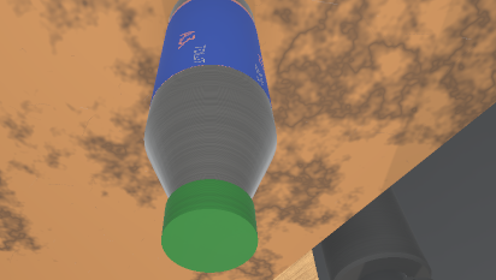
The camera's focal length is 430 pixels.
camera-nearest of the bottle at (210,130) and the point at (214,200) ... The point at (214,200)
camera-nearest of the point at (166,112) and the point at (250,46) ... The point at (166,112)
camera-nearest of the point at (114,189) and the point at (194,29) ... The point at (194,29)
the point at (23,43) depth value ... 261 mm
